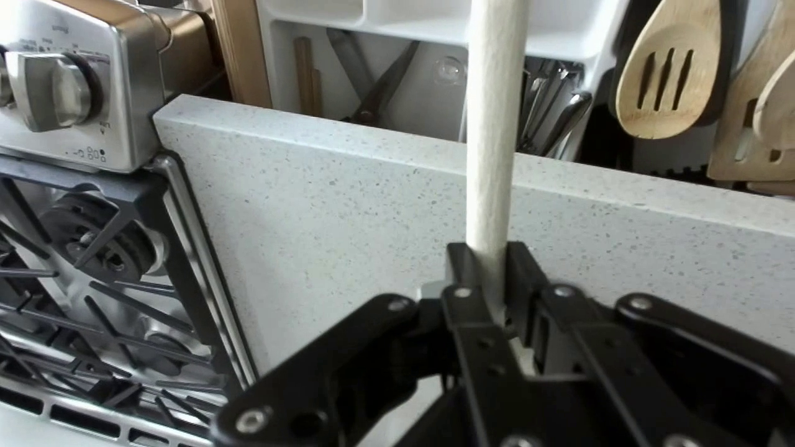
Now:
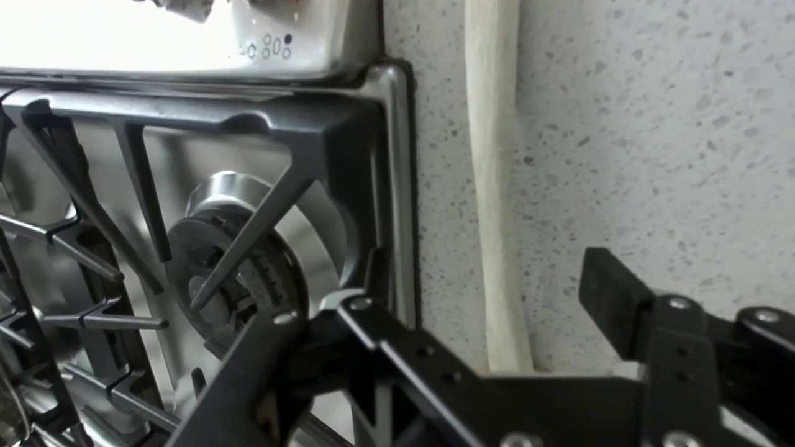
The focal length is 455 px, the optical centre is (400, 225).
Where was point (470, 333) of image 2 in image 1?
[244, 268]
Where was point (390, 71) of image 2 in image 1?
[166, 161]
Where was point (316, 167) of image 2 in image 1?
[134, 215]
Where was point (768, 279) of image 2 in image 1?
[346, 250]
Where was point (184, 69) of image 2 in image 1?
[36, 153]
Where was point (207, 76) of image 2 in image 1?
[53, 158]
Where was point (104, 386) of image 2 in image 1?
[14, 308]
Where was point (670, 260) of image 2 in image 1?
[313, 242]
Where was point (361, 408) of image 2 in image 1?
on the gripper
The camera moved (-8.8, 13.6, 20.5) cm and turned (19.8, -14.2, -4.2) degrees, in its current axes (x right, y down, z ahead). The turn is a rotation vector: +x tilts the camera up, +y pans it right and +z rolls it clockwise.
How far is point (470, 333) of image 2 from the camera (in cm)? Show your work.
In image 1: (244, 268)
Lens distortion: small
With the camera's turn undone = (244, 268) rotated by (-19.8, 14.2, 4.2) degrees = (346, 424)
Parallax in x = 346 - 470 = -124 px
Pixels from centre = 346 - 400 = -54 px
Depth = (focal length * move right - pixels from centre * move ahead) / parallax = (455 * (-8.8) - (-54) * 20.5) / (-124) = (-4004 - (-1107)) / (-124) = -2897 / (-124) = 23.4 cm
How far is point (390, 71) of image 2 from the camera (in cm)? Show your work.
In image 1: (166, 161)
Lens distortion: small
With the camera's turn undone = (166, 161) rotated by (-19.8, 14.2, 4.2) degrees = (294, 307)
Parallax in y = 307 - 71 = 236 px
Pixels from centre = 307 - 225 = 82 px
Depth = (focal length * move down - pixels from centre * move ahead) / parallax = (455 * 13.6 - 82 * 20.5) / 236 = (6188 - 1681) / 236 = 4507 / 236 = 19.1 cm
